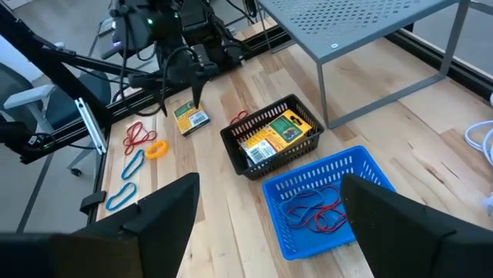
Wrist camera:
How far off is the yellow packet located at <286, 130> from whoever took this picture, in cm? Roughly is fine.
About 44 cm from the camera.
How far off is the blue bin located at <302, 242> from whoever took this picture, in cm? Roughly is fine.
About 35 cm from the camera.
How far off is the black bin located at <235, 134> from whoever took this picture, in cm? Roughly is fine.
About 47 cm from the camera.
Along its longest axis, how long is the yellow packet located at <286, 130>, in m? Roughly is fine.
It's about 0.12 m long.
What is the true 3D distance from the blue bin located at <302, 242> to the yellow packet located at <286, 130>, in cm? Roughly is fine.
Straight line: 19 cm.
